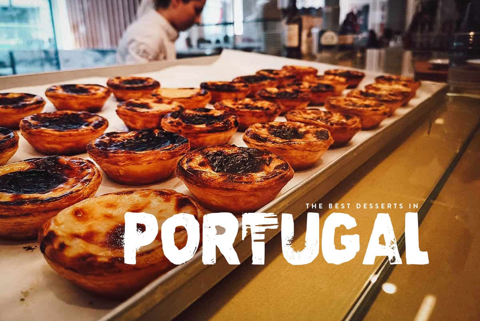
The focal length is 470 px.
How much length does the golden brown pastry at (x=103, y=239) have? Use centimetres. 7.3
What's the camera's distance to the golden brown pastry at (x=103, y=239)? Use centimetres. 21.4
